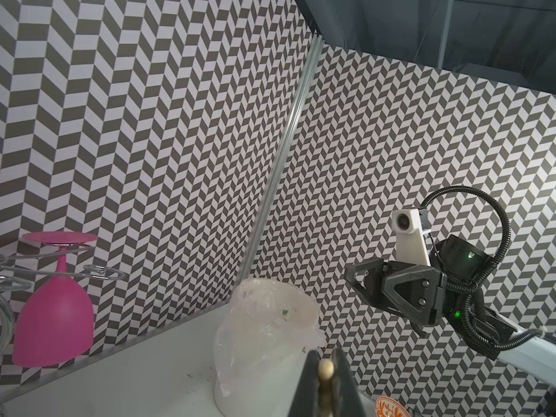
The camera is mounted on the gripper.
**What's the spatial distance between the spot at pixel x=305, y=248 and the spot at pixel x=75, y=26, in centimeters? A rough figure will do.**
67 cm.

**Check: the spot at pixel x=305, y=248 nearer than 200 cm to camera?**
Yes.

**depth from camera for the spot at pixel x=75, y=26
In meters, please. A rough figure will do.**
0.38 m.

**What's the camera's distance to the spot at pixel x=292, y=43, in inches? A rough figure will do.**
28 in.

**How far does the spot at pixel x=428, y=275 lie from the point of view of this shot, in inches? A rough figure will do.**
10 in.

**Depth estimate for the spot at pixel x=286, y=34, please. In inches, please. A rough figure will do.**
27 in.

